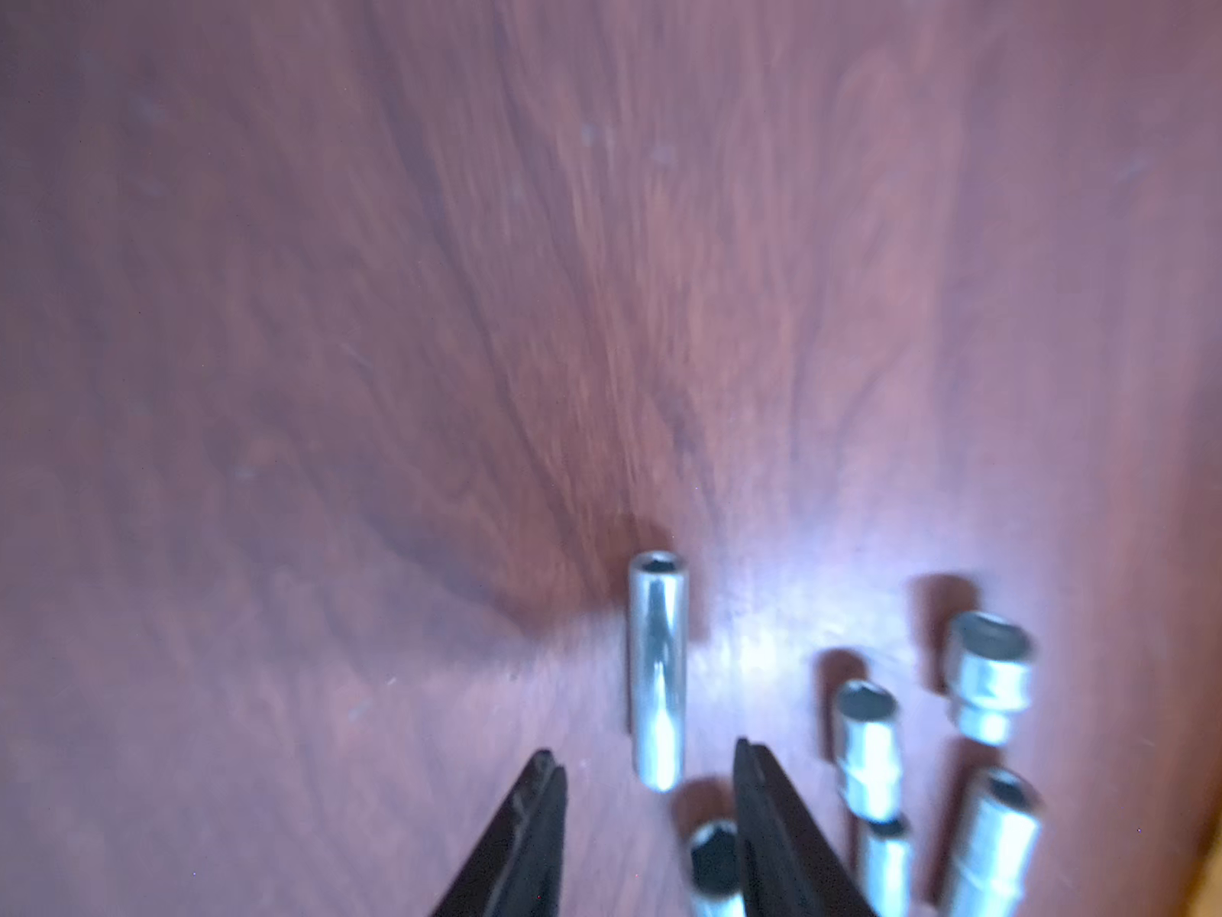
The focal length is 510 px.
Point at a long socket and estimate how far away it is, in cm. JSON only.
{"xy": [656, 666], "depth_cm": 10.6}
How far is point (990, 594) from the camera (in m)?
0.119
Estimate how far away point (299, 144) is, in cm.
8.5
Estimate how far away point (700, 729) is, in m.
0.122
